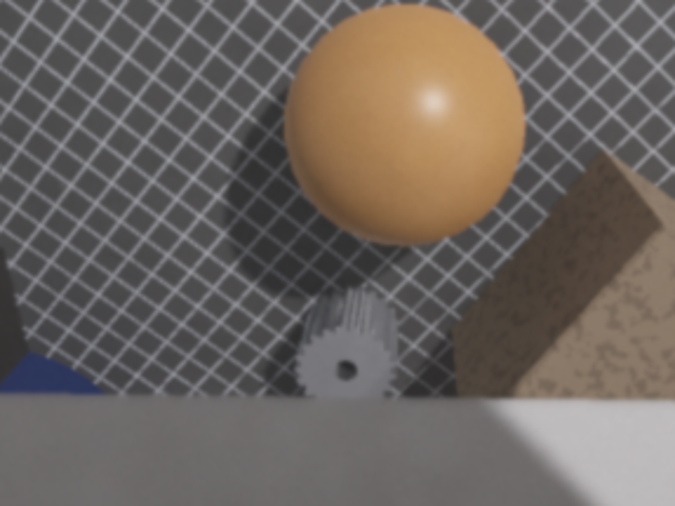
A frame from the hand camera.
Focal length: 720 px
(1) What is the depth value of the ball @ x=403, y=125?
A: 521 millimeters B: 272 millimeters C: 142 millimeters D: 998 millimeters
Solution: C
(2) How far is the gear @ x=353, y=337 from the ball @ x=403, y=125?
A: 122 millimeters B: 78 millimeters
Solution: B
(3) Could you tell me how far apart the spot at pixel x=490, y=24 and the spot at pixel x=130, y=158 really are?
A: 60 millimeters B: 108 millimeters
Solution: B
